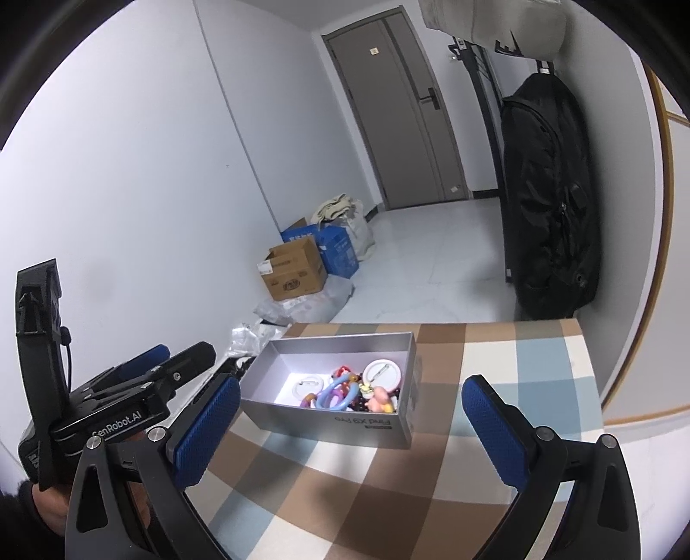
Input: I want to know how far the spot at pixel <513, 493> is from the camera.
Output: roughly 13.5 centimeters
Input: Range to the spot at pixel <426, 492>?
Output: roughly 16.7 centimeters
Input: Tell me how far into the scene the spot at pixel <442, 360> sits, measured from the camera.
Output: roughly 28.9 centimeters
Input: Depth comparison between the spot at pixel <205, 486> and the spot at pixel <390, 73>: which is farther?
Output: the spot at pixel <390, 73>
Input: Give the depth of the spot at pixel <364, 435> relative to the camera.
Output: roughly 21.2 centimeters
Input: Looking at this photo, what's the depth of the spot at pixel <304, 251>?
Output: roughly 113.7 centimeters
